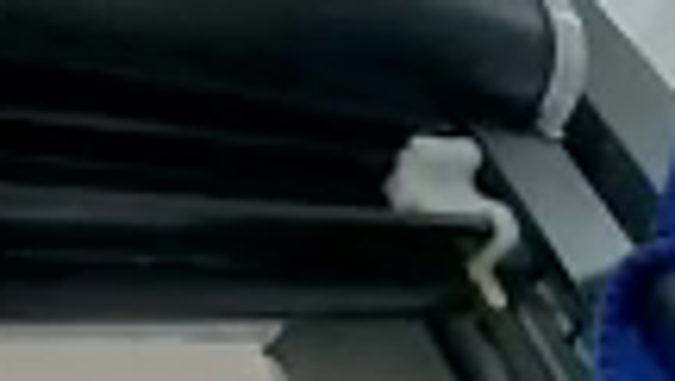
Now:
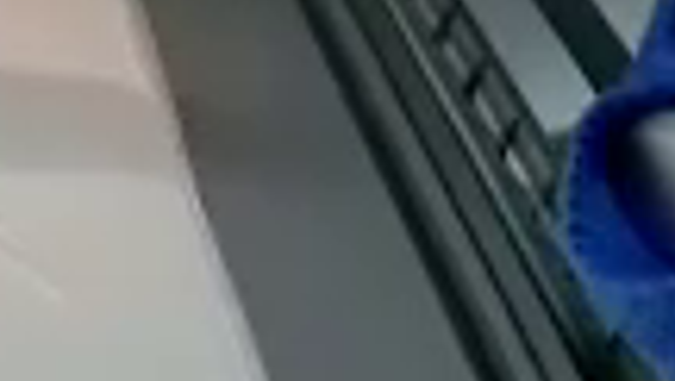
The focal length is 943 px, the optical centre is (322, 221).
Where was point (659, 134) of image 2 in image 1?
moved
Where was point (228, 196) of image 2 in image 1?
out of view
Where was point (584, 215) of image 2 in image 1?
moved
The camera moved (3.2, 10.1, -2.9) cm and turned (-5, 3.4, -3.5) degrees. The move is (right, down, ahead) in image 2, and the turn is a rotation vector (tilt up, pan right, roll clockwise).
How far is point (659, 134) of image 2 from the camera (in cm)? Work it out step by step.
Same point in image 1: it moved, so can't triangulate
Estimated depth: about 14.0 cm
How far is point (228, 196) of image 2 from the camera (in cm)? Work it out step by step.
Same point in image 1: out of view, so can't triangulate
Estimated depth: about 23.7 cm
